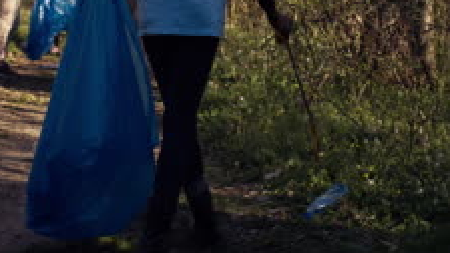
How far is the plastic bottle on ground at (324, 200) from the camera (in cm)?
574.6
